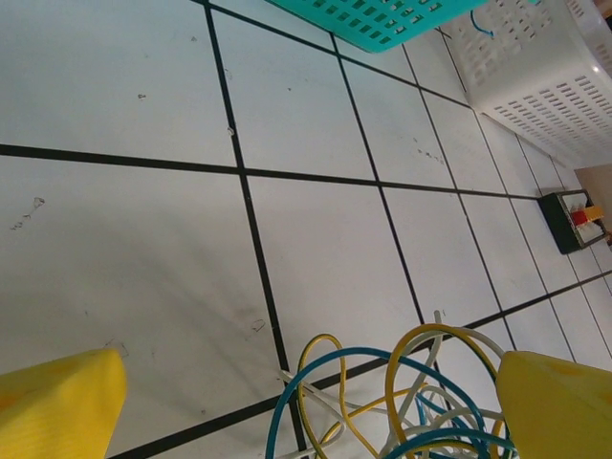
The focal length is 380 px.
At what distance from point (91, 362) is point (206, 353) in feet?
0.189

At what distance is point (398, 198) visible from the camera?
248 mm

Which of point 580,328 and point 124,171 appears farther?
point 580,328

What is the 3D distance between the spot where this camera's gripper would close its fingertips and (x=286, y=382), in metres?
0.065

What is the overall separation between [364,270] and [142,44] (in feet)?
0.499

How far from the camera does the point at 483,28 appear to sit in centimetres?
39.3

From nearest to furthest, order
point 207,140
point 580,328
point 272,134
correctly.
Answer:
point 207,140, point 272,134, point 580,328

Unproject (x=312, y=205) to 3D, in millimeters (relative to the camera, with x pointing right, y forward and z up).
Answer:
(4, 197, 14)

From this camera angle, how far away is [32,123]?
0.127 m

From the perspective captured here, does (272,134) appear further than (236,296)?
Yes

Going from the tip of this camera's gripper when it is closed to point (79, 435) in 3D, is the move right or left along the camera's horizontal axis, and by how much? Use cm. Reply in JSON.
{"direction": "left", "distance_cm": 4.8}

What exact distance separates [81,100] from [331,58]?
17.0 cm

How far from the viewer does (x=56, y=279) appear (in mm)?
116

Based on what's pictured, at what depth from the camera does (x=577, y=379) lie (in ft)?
0.247

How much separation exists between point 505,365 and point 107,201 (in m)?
0.134

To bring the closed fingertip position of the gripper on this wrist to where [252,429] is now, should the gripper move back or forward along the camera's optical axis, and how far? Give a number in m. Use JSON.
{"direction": "forward", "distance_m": 0.043}

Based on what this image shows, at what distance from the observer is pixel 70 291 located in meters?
0.117

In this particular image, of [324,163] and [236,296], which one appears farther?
[324,163]

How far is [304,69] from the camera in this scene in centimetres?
23.4

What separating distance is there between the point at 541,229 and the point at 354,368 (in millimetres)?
321

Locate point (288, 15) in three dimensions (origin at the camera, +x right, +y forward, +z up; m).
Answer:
(-0.010, 0.244, 0.140)

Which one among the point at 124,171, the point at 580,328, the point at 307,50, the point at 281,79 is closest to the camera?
the point at 124,171

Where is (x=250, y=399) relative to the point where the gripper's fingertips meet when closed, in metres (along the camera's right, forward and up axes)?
(-0.022, 0.047, -0.028)

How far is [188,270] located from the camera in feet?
0.471

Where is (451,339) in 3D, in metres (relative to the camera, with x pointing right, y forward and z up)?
(0.090, 0.230, -0.066)

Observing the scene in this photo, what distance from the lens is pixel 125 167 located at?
142mm

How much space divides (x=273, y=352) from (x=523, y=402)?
93mm
